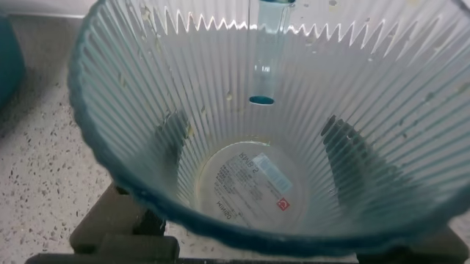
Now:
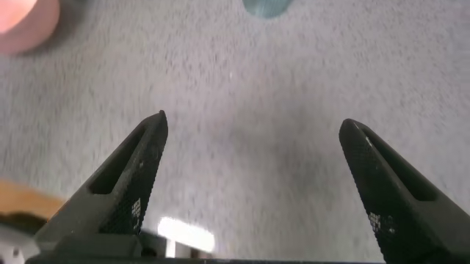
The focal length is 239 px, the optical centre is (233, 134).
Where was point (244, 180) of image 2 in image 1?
out of view
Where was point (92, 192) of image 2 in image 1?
on the gripper
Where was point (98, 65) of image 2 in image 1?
out of view
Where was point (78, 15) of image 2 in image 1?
out of view
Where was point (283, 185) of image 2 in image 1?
out of view
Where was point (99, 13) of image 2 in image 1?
out of view
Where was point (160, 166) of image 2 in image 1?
out of view
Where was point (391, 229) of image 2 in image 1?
on the gripper
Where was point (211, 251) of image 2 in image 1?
out of view
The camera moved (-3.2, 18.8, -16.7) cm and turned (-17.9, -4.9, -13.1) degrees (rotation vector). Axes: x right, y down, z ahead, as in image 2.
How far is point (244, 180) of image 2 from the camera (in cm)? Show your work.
Same point in image 1: out of view, so can't triangulate
Depth ≈ 30.5 cm
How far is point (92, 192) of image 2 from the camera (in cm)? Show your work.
Same point in image 1: it moves with the camera, so can't triangulate
Depth ≈ 7.5 cm
